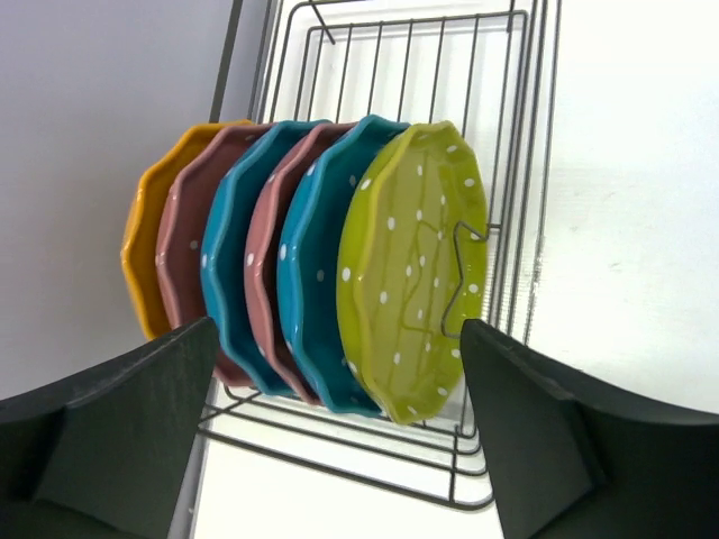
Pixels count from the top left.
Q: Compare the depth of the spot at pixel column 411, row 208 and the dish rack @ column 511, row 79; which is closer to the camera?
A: spot at pixel column 411, row 208
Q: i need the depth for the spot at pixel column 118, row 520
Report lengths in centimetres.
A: 8.9
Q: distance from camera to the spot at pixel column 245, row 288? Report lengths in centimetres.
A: 24.3
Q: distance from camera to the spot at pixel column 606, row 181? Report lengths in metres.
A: 0.359
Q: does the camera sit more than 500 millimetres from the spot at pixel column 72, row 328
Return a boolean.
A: False
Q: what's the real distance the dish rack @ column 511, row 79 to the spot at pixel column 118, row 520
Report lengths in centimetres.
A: 42.8
